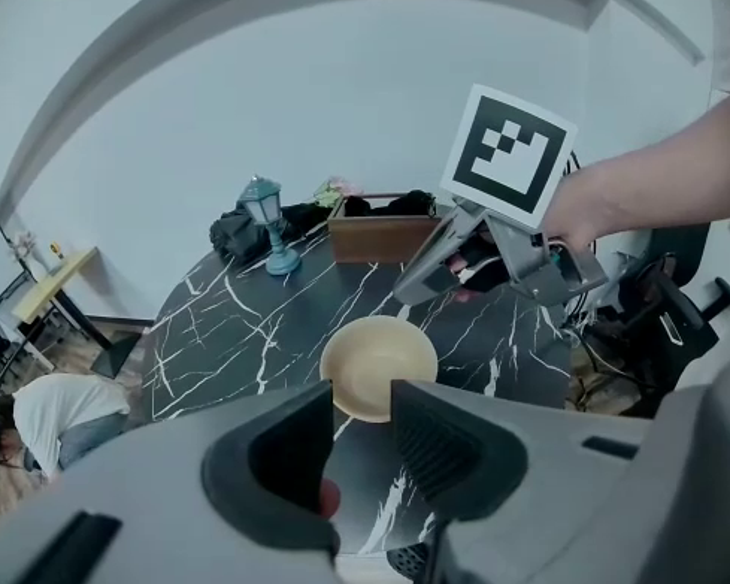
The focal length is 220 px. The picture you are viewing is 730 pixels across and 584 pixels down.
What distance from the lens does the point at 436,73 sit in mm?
446

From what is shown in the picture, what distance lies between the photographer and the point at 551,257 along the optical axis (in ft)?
0.471

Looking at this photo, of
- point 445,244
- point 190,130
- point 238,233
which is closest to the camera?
point 445,244

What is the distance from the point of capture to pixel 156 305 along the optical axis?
3.700ft

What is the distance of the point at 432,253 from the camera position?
0.180 metres

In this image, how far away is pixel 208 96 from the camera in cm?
45.5

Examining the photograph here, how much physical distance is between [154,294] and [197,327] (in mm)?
1210

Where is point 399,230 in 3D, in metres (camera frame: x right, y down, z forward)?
(0.060, -0.106, 0.380)

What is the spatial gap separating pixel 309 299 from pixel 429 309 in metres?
0.196

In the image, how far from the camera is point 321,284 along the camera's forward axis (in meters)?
0.403

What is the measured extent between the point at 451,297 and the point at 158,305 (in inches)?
64.53

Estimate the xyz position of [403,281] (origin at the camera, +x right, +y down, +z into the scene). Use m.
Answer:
(0.036, -0.009, 0.205)

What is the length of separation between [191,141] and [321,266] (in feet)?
2.239

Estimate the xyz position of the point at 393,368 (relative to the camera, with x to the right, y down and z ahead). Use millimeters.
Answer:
(34, 91, 263)

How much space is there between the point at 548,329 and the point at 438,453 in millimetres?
315

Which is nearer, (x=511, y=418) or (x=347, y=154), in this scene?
(x=511, y=418)

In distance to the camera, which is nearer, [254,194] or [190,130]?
[254,194]

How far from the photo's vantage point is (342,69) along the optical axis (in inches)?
17.48

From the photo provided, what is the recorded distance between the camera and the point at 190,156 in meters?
0.580

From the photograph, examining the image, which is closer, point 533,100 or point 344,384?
point 344,384

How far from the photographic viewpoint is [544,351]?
0.855 feet

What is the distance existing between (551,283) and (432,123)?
0.631 meters

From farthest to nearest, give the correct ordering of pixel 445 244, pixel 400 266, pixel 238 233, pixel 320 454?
1. pixel 238 233
2. pixel 400 266
3. pixel 445 244
4. pixel 320 454
